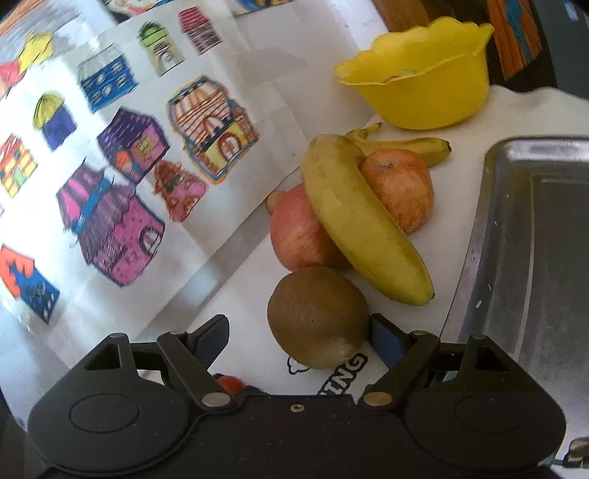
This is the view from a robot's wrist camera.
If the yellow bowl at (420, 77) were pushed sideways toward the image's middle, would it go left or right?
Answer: left
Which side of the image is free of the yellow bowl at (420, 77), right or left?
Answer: left
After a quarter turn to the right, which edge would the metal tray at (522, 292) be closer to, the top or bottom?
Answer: bottom
